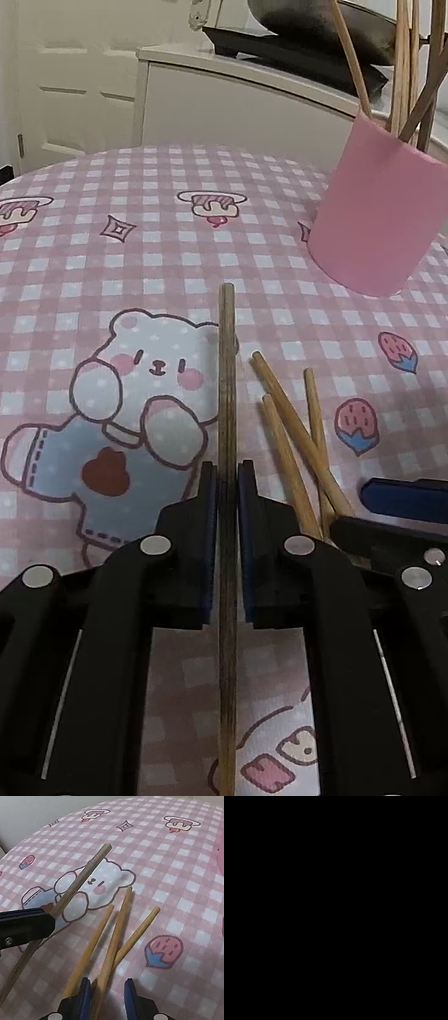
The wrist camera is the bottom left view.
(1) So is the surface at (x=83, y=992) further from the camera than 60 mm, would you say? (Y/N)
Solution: Y.
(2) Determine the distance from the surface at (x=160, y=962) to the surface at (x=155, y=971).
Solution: 0.8 cm.
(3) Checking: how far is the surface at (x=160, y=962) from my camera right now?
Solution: 12.8 cm.
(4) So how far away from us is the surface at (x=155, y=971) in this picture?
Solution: 12.4 cm.
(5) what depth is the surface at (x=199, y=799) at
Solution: 44.8 cm.
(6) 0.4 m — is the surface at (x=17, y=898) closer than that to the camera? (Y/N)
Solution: Y.
